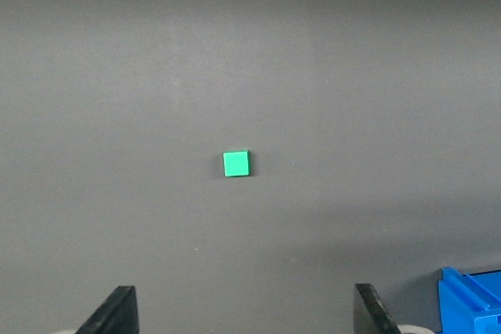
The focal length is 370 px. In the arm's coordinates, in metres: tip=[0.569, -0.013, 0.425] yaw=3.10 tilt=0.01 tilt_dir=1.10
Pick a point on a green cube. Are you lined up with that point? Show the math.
Green cube: pixel (236, 160)
Where the gripper would land: (265, 181)
Error right in the image ~ -0.045 m
Error up in the image ~ 0.035 m
Image right, in the arm's axes = (cos(yaw), sin(yaw)) = (cos(3.10), sin(3.10)) = (-0.999, 0.042)
Image up, in the arm's axes = (-sin(yaw), cos(yaw)) = (-0.042, -0.999)
Move = error right * image right + error up * image up = -0.045 * (-0.999, 0.042) + 0.035 * (-0.042, -0.999) = (0.043, -0.037) m
Goal = tip + move = (0.569, -0.013) + (0.043, -0.037) = (0.612, -0.050) m
Length of the move = sqrt(0.043**2 + (-0.037)**2) = 0.057 m
Lined up (within 0.02 m)? 0.057 >= 0.02, so no
